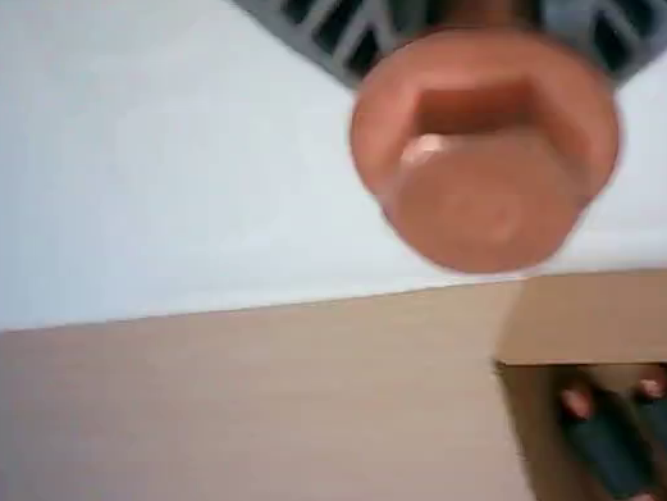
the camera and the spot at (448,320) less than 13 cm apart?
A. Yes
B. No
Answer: B
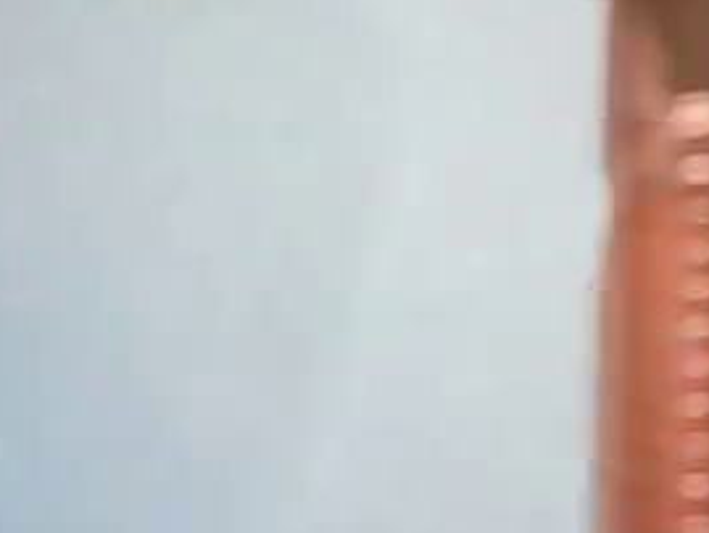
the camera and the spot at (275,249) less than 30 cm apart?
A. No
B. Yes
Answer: B
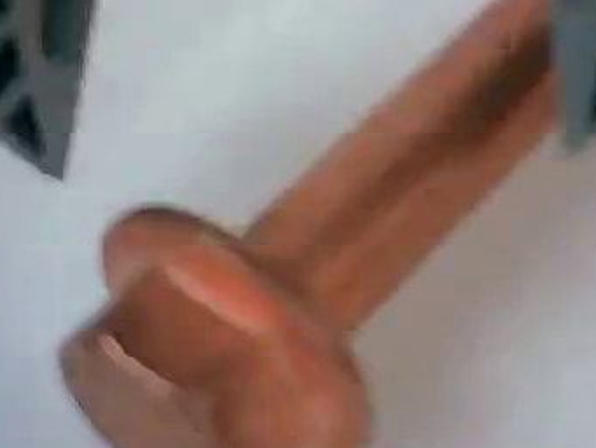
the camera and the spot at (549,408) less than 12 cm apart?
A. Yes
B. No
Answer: B
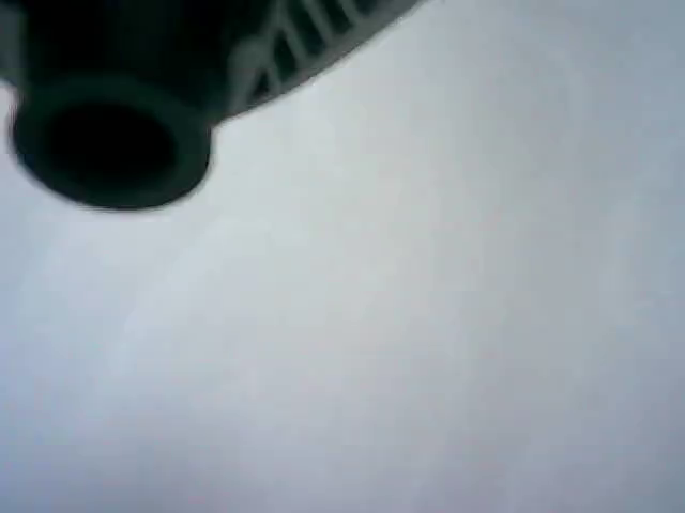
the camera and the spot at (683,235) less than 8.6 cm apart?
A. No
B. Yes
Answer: A
